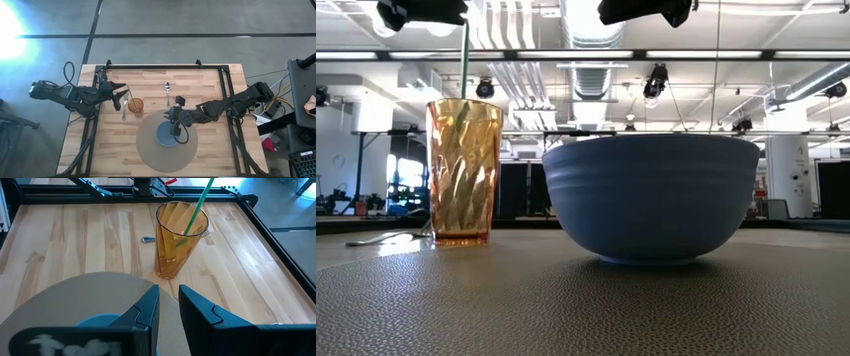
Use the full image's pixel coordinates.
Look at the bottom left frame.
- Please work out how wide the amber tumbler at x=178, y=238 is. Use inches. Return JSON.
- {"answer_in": 3.0}
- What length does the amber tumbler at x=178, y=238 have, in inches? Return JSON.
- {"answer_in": 5.1}
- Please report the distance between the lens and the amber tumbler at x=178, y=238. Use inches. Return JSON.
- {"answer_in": 10.1}
